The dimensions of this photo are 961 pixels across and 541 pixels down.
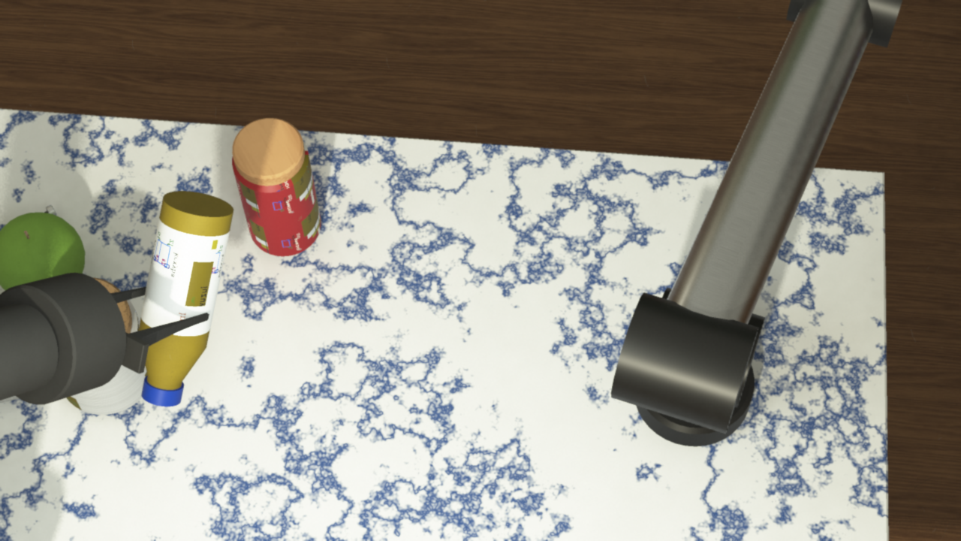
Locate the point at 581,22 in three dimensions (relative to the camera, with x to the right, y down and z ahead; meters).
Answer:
(0.139, -0.341, 2.490)

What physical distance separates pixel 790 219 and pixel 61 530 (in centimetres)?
65.1

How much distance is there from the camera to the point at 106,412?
5.026ft

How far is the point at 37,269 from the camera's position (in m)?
1.535

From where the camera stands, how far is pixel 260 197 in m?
1.513

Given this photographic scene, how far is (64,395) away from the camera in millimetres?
1203

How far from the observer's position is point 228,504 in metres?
1.504

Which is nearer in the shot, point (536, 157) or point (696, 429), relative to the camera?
point (696, 429)

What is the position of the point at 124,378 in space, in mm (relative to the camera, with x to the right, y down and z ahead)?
(-294, 89, 1495)

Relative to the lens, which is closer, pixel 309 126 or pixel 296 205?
pixel 296 205

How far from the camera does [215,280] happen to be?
1.317 meters

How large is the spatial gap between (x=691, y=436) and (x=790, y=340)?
0.452 ft

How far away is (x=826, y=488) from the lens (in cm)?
150.3

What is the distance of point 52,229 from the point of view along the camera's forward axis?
1548 millimetres

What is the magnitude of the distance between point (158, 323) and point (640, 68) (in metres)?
1.265

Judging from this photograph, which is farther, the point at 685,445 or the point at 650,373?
the point at 685,445

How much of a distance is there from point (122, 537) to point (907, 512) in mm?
1047
